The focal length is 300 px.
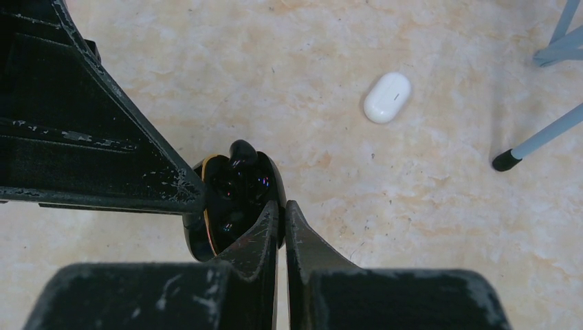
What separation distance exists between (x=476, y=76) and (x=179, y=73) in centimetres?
37.1

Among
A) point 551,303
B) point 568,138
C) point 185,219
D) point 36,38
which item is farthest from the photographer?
point 568,138

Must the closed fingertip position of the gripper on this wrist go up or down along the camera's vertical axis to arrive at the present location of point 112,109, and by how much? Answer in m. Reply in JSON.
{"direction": "up", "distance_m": 0.043}

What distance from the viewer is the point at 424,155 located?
0.353m

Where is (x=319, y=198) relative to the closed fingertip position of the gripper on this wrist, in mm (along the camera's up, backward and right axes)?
(-15, -186, 35)

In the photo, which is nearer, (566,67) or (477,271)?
(477,271)

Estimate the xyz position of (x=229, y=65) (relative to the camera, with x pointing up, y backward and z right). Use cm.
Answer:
(12.2, -35.7, -7.5)

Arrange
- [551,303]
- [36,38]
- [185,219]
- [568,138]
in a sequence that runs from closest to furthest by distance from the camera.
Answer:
[36,38]
[185,219]
[551,303]
[568,138]

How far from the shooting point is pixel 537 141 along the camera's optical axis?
12.09 inches

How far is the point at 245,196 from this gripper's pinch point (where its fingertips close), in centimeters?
2.0

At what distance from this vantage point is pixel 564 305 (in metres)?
0.332

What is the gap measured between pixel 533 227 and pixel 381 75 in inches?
10.01

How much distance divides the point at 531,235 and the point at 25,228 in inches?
22.11

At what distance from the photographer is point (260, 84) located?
0.355 m

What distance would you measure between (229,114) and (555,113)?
1.343ft

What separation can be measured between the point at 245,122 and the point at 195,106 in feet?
0.199

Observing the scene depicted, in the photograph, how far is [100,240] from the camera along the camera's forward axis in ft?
1.024

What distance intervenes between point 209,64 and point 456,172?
1.055 feet

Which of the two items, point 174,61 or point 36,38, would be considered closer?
point 36,38

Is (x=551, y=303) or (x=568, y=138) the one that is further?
(x=568, y=138)

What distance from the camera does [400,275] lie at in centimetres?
3.4

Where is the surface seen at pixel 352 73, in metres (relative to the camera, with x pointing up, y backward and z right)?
(0.116, -0.366, 0.075)

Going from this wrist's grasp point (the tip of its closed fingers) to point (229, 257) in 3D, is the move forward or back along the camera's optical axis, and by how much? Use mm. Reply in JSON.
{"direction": "back", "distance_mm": 69}

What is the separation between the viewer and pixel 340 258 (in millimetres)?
79

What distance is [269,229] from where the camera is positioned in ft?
0.336

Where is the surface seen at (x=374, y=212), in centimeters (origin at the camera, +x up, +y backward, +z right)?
(-5.1, -33.7, 9.4)

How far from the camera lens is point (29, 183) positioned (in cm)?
10.0
